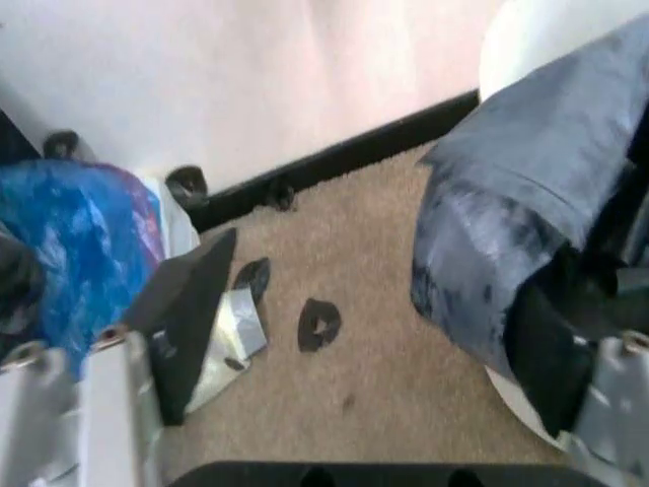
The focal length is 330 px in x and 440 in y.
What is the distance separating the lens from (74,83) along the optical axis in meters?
0.44

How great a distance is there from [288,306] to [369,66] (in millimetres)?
298

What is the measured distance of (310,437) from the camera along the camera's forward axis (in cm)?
40.8

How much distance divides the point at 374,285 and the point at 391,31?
0.902 feet

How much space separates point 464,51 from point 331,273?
1.085 feet

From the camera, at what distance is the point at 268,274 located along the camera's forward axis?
53.7 centimetres

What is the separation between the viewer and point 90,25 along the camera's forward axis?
40.2 cm

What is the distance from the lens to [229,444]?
1.399ft

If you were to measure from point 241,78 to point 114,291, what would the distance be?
269 millimetres

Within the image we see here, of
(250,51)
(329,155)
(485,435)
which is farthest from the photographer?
(329,155)

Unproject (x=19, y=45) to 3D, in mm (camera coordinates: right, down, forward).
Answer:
(-369, -185, 402)

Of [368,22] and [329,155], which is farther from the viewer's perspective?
[329,155]

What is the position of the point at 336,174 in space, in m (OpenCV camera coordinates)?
(0.026, -0.097, 0.591)

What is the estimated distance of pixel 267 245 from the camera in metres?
0.57

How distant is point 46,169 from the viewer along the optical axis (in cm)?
39.6

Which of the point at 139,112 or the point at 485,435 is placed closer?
the point at 485,435

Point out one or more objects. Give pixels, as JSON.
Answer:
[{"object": "bag", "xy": [506, 213]}]

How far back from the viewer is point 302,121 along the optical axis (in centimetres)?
52.8
